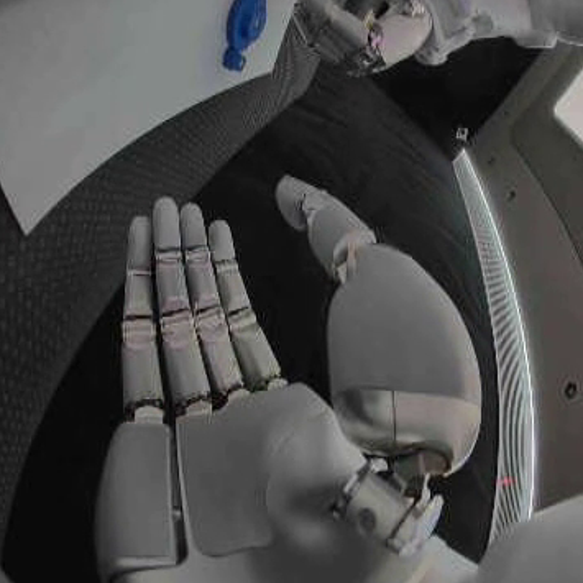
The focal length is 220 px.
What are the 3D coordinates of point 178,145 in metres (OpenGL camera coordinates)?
(-0.137, 0.137, -0.218)

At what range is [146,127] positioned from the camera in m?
0.147

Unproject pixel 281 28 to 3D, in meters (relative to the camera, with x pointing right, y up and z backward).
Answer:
(-0.014, 0.321, -0.239)

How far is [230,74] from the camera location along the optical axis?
21.2 centimetres

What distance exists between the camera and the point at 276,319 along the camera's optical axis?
2.115 feet

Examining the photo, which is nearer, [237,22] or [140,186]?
[237,22]

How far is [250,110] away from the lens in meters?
0.354

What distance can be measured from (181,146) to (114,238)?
12.0 cm

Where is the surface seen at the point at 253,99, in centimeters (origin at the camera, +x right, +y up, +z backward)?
(-6.9, 27.9, -33.4)

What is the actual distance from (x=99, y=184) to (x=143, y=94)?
0.072 meters

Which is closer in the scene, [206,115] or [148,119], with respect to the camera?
[148,119]

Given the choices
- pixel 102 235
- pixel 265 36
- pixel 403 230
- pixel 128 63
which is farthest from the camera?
pixel 403 230

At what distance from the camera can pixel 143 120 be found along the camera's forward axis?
138 mm

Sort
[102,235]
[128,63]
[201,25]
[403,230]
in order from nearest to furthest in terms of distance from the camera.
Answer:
[128,63] < [201,25] < [102,235] < [403,230]

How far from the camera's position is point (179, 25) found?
10.4cm

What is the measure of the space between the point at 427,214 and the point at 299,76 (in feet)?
3.901

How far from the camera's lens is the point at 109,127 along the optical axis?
0.356 ft

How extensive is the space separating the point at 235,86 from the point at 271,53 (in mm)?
88

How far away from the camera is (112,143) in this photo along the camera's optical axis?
0.120m

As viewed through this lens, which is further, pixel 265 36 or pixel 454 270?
pixel 454 270

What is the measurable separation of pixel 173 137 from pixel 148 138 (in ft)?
0.134

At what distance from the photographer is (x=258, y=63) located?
0.255m

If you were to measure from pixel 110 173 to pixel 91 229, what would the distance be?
0.152ft
